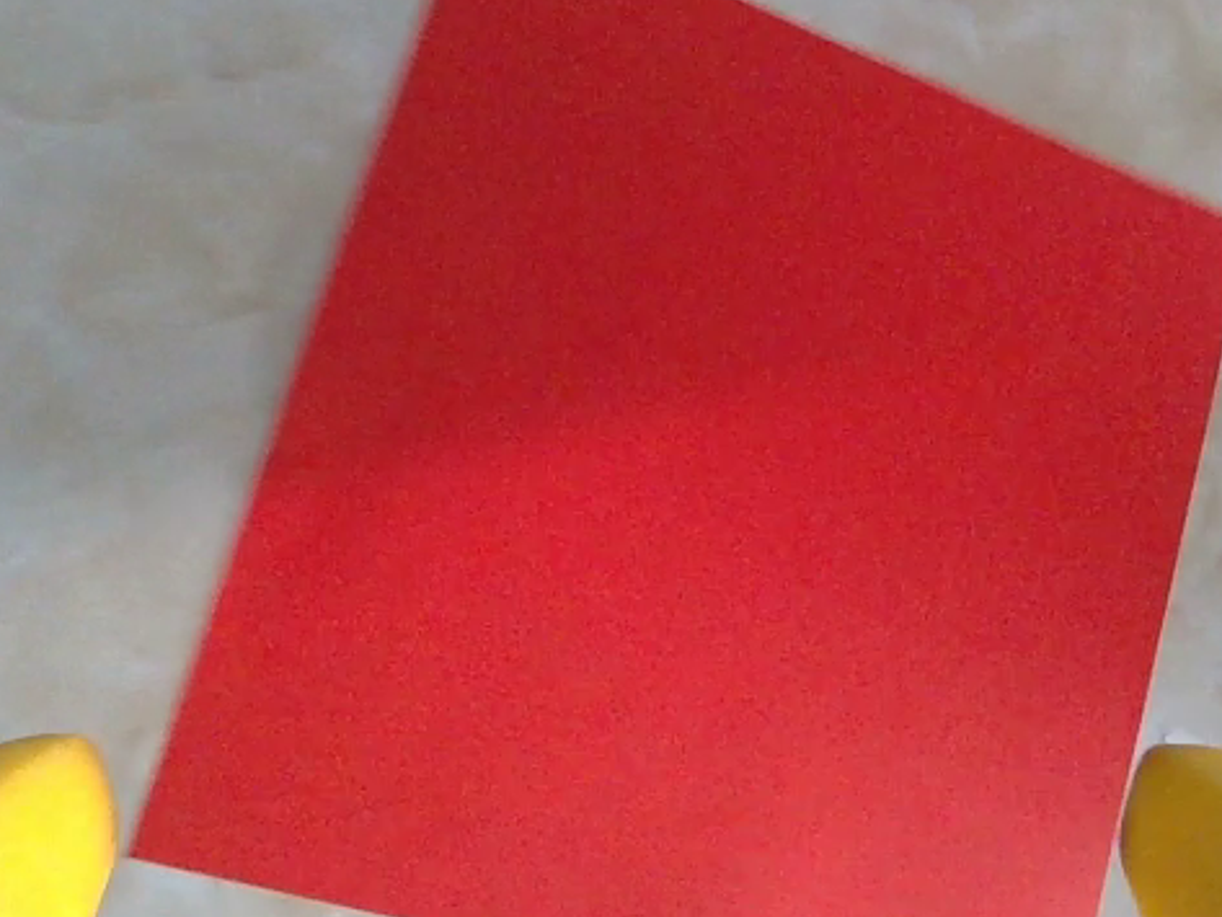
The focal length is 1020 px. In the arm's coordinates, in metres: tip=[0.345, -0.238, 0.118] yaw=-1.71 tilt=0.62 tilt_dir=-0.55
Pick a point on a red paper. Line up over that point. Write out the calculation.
Red paper: pixel (691, 608)
Going straight down, the gripper lands at: (465, 659)
Error right in the image ~ 0.045 m
Error up in the image ~ 0.009 m
Image right, in the arm's axes = (cos(yaw), sin(yaw)) = (cos(-1.71), sin(-1.71)) = (-0.139, -0.990)
Image up, in the arm's axes = (-sin(yaw), cos(yaw)) = (0.990, -0.139)
Move = error right * image right + error up * image up = 0.045 * (-0.139, -0.990) + 0.009 * (0.990, -0.139) = (0.003, -0.046) m
New position = tip + move = (0.345, -0.238) + (0.003, -0.046) = (0.348, -0.284) m
Length of the move = sqrt(0.003**2 + (-0.046)**2) = 0.046 m
Lined up to begin with (within 0.02 m)? 0.046 >= 0.02, so no
